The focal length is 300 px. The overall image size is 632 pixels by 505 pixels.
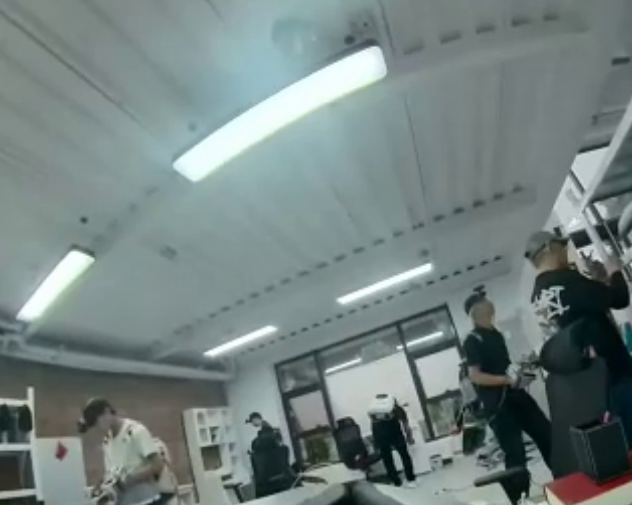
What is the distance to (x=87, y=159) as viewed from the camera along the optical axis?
1.952 meters

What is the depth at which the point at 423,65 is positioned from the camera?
177.4cm

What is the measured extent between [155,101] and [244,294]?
106.44 inches

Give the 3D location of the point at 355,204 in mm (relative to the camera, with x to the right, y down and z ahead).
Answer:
(381, -483, 3064)

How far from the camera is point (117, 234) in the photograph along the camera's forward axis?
245.7 centimetres

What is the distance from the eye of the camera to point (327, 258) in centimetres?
378.7

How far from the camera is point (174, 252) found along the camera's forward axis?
118.69 inches

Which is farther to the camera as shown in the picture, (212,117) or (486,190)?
(486,190)

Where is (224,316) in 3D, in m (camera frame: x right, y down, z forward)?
(-1.347, 0.895, 4.326)

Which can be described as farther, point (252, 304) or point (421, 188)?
point (252, 304)

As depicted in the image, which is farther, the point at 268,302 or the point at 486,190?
the point at 268,302

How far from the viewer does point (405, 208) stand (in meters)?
3.265

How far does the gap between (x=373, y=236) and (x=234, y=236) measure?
61.81 inches

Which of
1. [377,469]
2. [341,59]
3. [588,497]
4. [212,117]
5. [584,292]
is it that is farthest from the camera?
[377,469]

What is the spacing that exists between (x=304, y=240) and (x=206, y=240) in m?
1.026

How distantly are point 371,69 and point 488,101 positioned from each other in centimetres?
132.7

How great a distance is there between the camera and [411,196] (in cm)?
311.8

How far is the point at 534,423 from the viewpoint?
172.8 cm

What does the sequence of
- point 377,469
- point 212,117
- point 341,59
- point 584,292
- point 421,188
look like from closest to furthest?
point 584,292
point 341,59
point 212,117
point 421,188
point 377,469

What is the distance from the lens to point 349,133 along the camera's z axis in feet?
7.758

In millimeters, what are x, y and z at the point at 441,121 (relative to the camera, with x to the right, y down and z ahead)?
(982, -1103, 2382)

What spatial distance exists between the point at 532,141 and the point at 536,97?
55.7cm

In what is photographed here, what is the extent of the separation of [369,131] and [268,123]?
980mm
